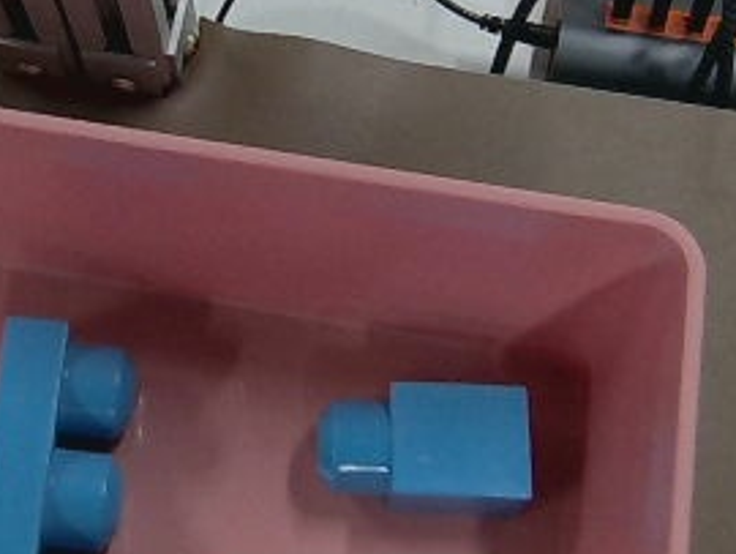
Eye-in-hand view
how far away is point (55, 181) from the camera in this shot
[mm] Tell me briefly.
Looks like 338 mm.
What's the length of the vector from point (611, 298) to point (617, 230), in mm? Tell me briefly.
About 38 mm.
Point (611, 298) further away than point (154, 124)?
No
Which of point (64, 230) and point (617, 230) is at the front, depth-wise? Answer in a sentence.
Point (617, 230) is closest.
Estimate depth: point (121, 522). [mm] Tell me briefly.
380 mm, roughly.
